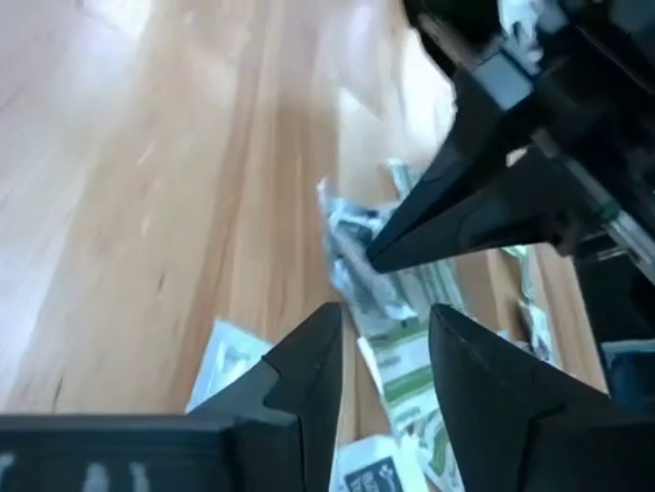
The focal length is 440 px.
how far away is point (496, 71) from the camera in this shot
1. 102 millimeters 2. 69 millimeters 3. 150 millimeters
3
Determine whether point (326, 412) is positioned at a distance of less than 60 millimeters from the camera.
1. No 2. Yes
1
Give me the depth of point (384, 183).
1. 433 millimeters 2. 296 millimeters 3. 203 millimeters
3
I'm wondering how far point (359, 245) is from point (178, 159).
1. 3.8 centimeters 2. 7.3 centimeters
2
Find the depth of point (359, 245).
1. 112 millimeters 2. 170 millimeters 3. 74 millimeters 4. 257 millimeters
2
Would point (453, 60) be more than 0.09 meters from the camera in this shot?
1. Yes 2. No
1
